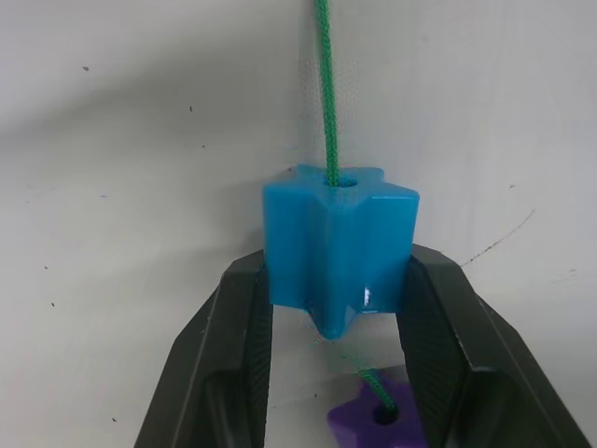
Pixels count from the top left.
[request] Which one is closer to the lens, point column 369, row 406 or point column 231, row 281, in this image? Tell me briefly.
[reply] Should be point column 231, row 281.
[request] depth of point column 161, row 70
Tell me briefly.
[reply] Estimated at 3.4 inches.
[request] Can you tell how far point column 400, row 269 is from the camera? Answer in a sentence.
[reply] That's 3.2 inches.
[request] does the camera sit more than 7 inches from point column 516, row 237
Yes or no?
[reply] no
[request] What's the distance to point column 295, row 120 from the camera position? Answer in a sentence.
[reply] Point column 295, row 120 sits about 3.5 inches away.
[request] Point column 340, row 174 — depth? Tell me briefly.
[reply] About 3.4 inches.
